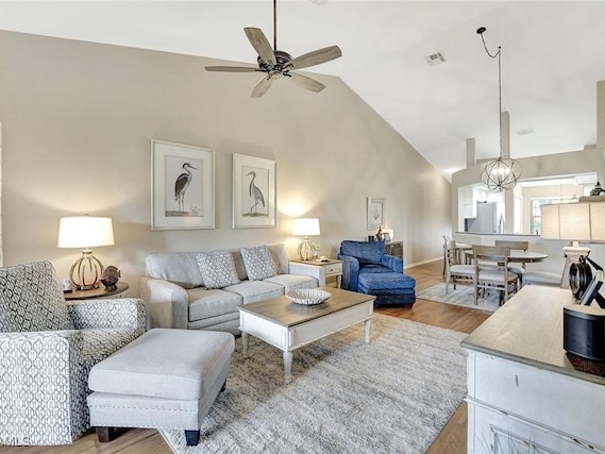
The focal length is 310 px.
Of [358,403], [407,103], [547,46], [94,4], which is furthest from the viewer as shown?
[407,103]

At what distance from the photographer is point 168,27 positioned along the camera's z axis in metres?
2.94

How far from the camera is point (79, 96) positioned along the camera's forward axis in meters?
2.97

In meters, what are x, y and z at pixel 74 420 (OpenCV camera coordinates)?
(-1.26, 1.07, 1.66)

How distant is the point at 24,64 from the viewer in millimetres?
2691

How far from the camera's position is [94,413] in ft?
5.53

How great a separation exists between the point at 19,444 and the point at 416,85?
641 cm

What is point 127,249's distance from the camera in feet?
10.8

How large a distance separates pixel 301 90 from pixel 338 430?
4654mm

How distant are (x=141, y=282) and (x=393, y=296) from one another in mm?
3221

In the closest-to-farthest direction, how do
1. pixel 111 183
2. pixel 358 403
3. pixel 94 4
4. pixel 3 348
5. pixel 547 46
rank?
pixel 3 348 → pixel 358 403 → pixel 94 4 → pixel 111 183 → pixel 547 46

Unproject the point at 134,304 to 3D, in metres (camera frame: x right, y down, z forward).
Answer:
(-1.23, 0.57, 2.21)

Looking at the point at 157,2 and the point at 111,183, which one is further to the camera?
the point at 111,183

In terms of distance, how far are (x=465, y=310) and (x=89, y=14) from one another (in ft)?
17.3

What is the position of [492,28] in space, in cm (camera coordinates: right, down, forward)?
(242, -253, 394)

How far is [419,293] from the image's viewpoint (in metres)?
5.16

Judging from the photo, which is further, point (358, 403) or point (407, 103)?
point (407, 103)

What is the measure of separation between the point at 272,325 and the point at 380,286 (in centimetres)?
231

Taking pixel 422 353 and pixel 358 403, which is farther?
pixel 422 353

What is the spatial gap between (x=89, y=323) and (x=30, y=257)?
1160mm

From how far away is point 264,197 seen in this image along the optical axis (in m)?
4.55

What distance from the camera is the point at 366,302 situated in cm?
297

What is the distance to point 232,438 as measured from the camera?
1.73 meters
